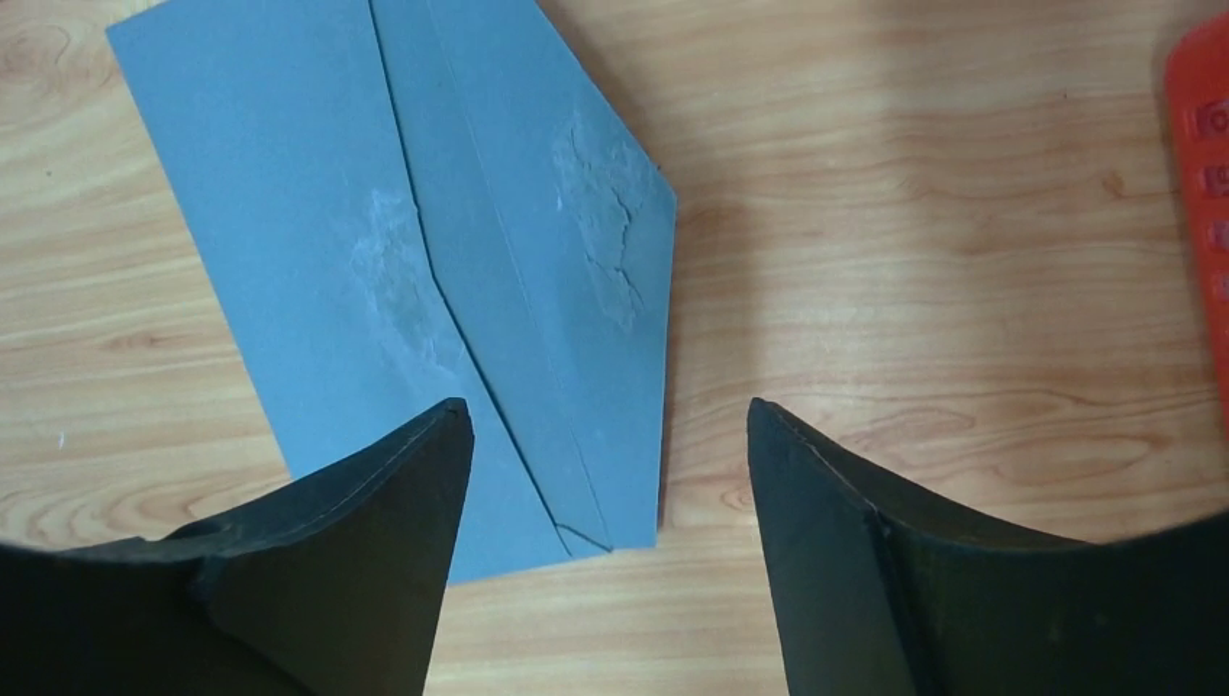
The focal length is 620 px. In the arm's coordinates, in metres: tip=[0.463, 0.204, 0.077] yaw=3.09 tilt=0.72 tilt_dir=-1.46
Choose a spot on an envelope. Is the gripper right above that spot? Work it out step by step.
Envelope: pixel (423, 195)
Spot straight below the gripper: (612, 376)
Gap right in the image ≈ -0.063 m
Gap up in the image ≈ 0.058 m
Image right, in the arm's axes = (cos(yaw), sin(yaw)) = (cos(3.09), sin(3.09)) = (-0.999, 0.052)
Image up, in the arm's axes = (-sin(yaw), cos(yaw)) = (-0.052, -0.999)
Move = gap right × image right + gap up × image up = -0.063 × (-0.999, 0.052) + 0.058 × (-0.052, -0.999) = (0.060, -0.061) m
Target = tip + move = (0.463, 0.204) + (0.060, -0.061) = (0.523, 0.143) m
Distance to move = √(0.060² + (-0.061)²) = 0.086 m
Lined up (within 0.02 m)? 0.086 ≥ 0.02, so no
